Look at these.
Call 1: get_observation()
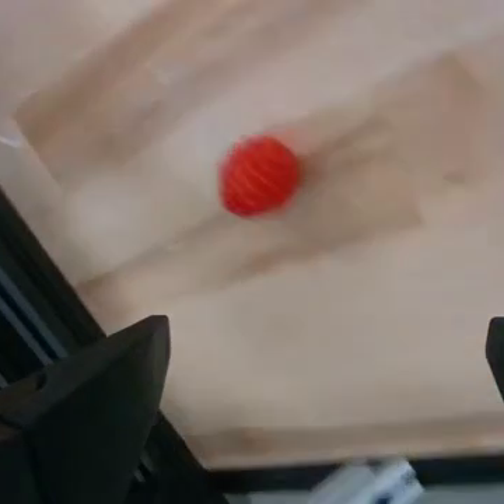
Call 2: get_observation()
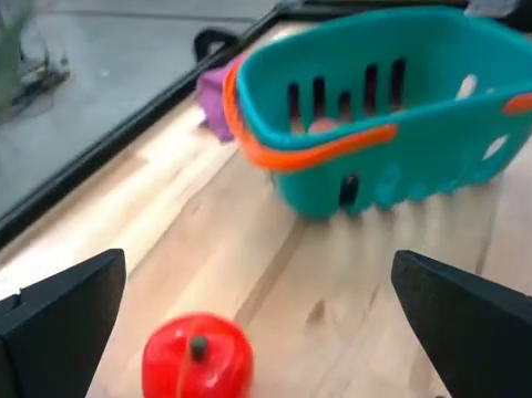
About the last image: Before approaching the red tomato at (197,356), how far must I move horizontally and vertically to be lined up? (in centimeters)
left: 2.5 centimetres / down: 7.5 centimetres
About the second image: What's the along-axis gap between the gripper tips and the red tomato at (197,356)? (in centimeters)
~4.2 centimetres
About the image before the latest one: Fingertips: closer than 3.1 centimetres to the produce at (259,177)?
no
